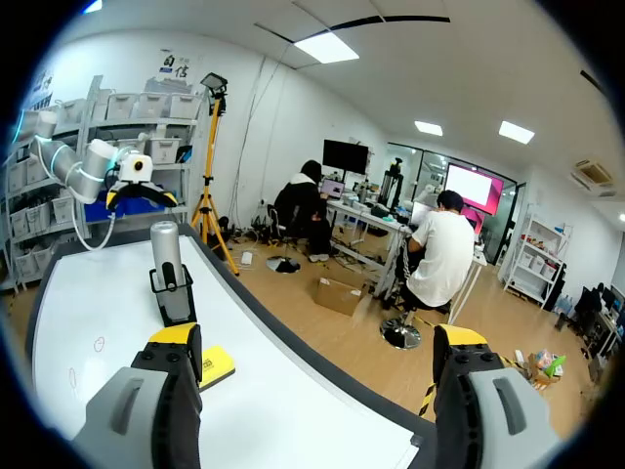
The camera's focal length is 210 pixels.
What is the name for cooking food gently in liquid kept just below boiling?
Simmering

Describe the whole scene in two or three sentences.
This is a wide, fisheye view of a bright workroom with white walls and a wooden-looking floor, seen over a white surface with gripper fingers at the bottom. A robot arm and shelves full of bins are on the left, beside a yellow tripod. Two people sit at desks with screens further back.

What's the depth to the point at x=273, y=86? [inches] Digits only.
93.3

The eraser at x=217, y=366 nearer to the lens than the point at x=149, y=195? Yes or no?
Yes

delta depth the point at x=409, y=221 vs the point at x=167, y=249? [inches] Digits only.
61.7

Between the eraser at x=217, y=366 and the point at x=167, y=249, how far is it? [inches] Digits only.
7.5

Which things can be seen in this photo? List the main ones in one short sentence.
There is a white board surface, a yellow and black block, a grey cylinder in a black holder, a robot arm, a yellow tripod, shelves of bins, desks, screens and two people.

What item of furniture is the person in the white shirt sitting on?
Stool

